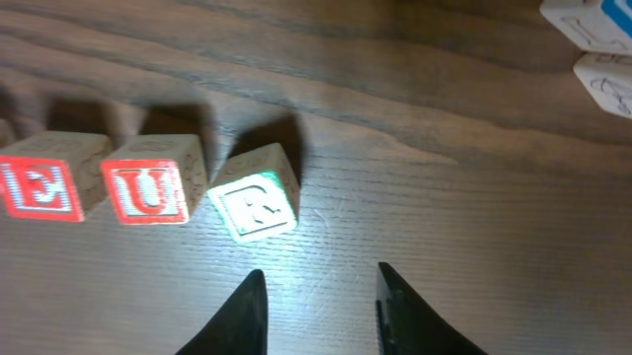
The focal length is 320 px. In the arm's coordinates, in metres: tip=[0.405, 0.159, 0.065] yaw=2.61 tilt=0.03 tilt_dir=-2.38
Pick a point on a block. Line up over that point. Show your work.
Block: at (253, 192)
Spot straight below the gripper: (312, 188)
Offset right in the picture ≈ -0.024 m
Offset up in the picture ≈ 0.013 m
Picture right, in the arm's axes = (cos(yaw), sin(yaw)) = (cos(2.61), sin(2.61)) = (-0.862, 0.507)
Picture up, in the arm's axes = (-sin(yaw), cos(yaw)) = (-0.507, -0.862)
Move = offset right × picture right + offset up × picture up = -0.024 × (-0.862, 0.507) + 0.013 × (-0.507, -0.862) = (0.014, -0.023) m
Goal = tip + move = (0.405, 0.159) + (0.014, -0.023) = (0.419, 0.136) m
Length of the move = √(0.014² + (-0.023)²) = 0.027 m
Already lined up (within 0.02 m)? 0.027 ≥ 0.02, so no
